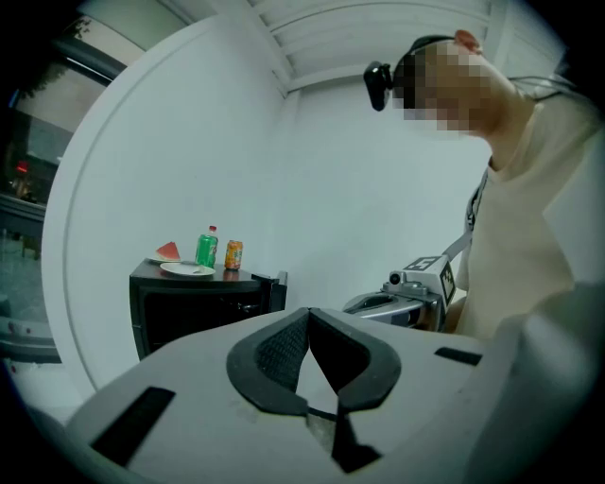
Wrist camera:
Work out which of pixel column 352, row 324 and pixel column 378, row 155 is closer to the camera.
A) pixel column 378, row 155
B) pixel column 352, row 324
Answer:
B
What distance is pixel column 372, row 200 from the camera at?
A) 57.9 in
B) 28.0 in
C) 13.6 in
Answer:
B
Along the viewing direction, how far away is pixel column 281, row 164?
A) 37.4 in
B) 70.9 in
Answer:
A
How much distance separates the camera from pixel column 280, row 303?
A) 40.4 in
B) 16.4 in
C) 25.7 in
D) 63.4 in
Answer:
B
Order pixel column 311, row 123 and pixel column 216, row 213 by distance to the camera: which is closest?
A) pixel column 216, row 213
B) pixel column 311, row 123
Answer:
A
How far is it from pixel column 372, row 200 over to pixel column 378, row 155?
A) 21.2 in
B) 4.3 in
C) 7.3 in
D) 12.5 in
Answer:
D
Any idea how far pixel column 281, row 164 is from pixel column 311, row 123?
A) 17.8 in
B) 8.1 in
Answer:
A
